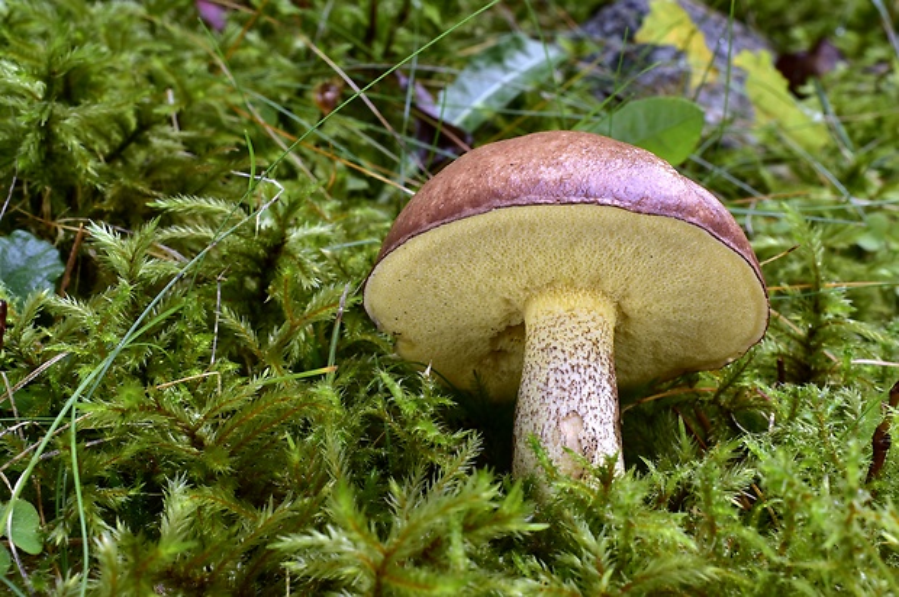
Question: Length of the dry stick at pixel (71, 260) (longest side)? Use a full sentence.
Answer: The length of the dry stick at pixel (71, 260) is about 1.8 cm.

Question: Report the depth value at the mushroom at pixel (567, 284). Use a full sentence.
Answer: The camera depth at the mushroom at pixel (567, 284) is 21.8 cm.

Question: What size is the mushroom underside along its longest edge? Use a full sentence.
Answer: At full length, the mushroom underside measures close to 8.9 cm.

